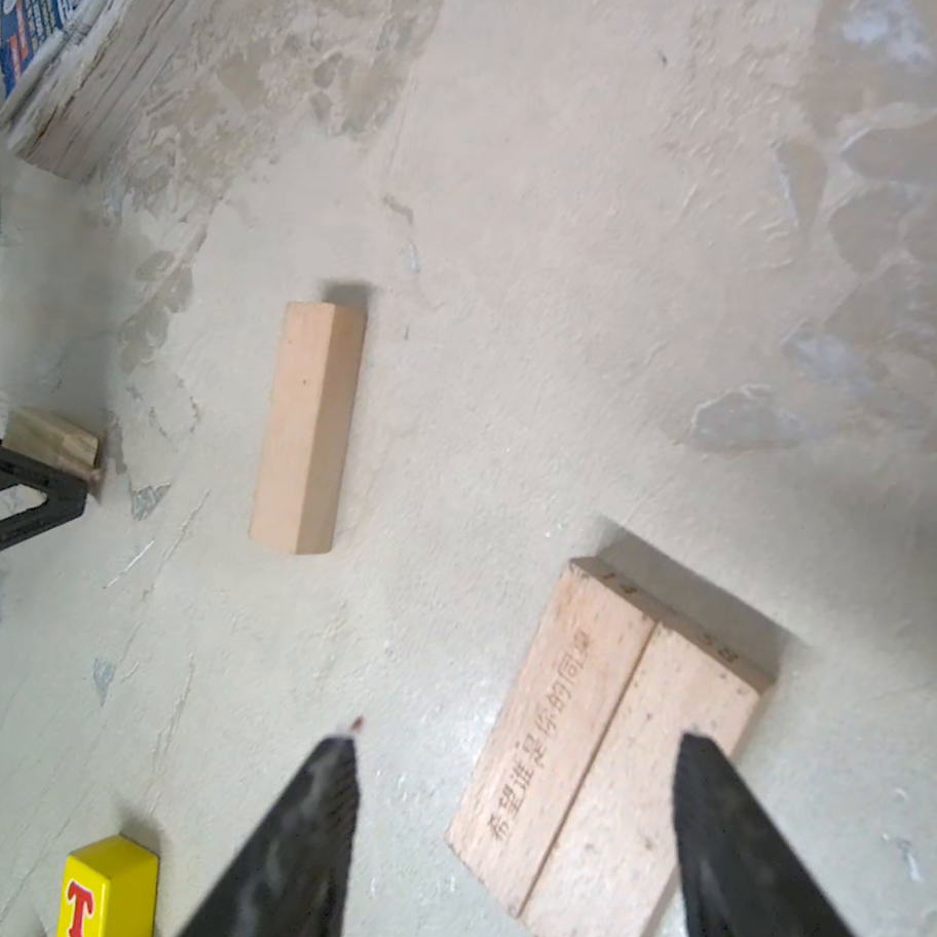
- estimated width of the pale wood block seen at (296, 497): 2.7 centimeters.
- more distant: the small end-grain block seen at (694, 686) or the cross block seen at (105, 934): The cross block.
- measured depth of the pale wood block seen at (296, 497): 21.8 centimeters.
